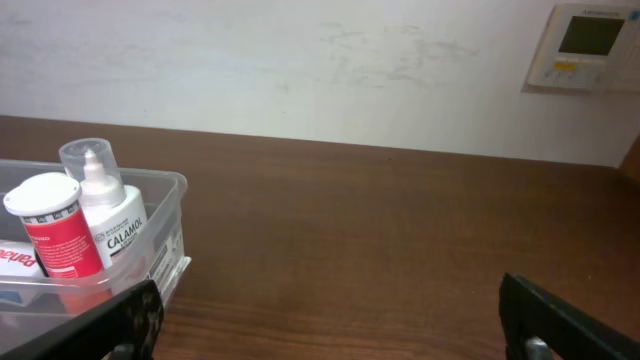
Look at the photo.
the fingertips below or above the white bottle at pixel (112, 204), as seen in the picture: below
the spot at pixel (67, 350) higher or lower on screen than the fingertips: lower
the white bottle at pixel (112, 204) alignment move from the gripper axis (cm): 14.6 to the left / 4.1 down
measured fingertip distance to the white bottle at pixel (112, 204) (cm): 19.8
